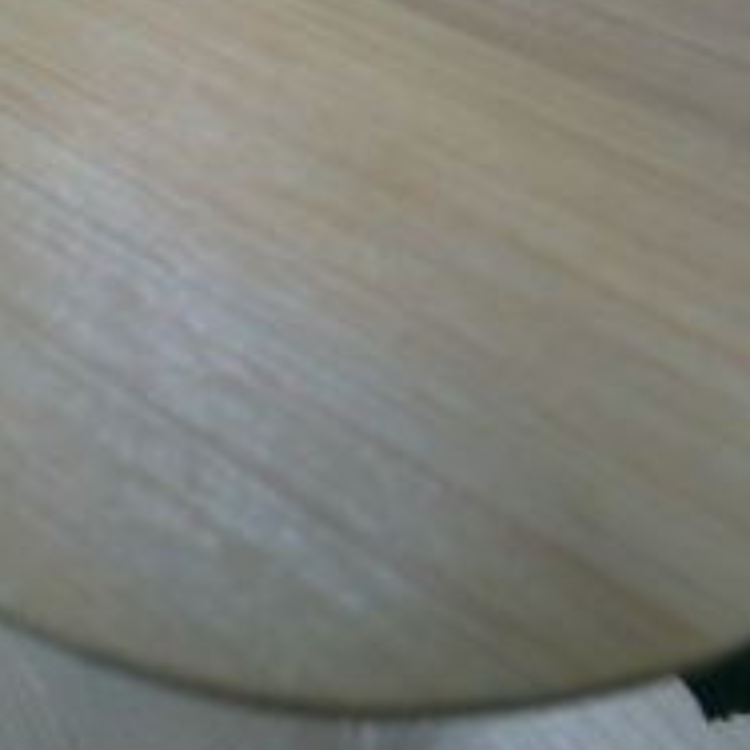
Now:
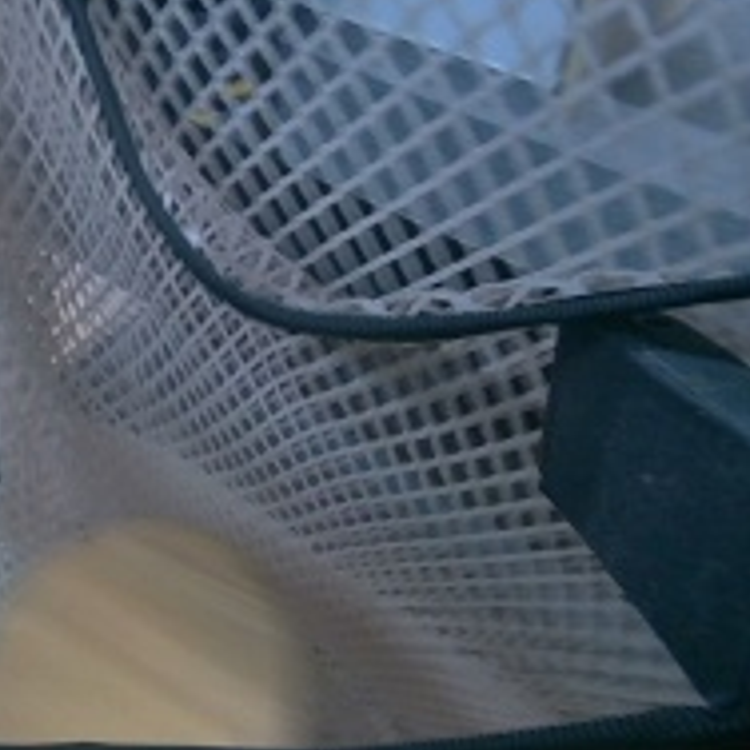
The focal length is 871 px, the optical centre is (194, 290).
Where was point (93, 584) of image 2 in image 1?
out of view
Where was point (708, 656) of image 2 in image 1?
on the gripper
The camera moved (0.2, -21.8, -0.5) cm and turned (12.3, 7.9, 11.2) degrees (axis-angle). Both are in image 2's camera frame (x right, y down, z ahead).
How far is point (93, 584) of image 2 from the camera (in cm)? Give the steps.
Same point in image 1: out of view, so can't triangulate
Estimated depth ~ 34.4 cm
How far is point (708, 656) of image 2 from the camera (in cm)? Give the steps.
Same point in image 1: it moves with the camera, so can't triangulate
Estimated depth ~ 7.4 cm
